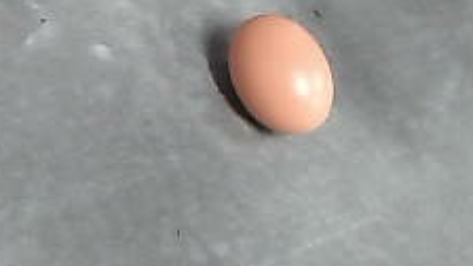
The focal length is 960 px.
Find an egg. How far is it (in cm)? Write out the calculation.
Position in the image: (279, 62)
Endpoints: (280, 15), (280, 131)
Size in pixels = 131 − 15 = 116 px
Real size ≈ 5.5 cm
Depth = focal length × real size / size in pixels = 960 × 5.5 / 116 = 45.5 cm
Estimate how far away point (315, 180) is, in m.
0.450
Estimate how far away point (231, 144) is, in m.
0.438
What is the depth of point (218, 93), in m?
0.451
